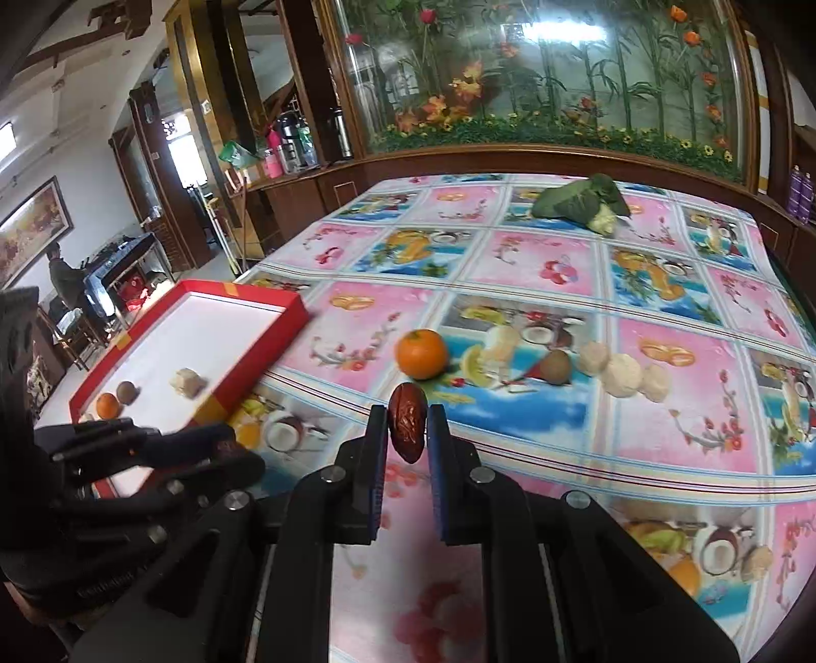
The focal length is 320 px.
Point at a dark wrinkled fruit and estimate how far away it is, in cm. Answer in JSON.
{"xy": [406, 406], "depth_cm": 12.0}
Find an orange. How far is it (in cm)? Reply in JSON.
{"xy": [421, 353], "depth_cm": 20.3}
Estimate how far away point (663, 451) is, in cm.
13.0
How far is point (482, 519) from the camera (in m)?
0.067
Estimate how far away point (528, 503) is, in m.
0.067
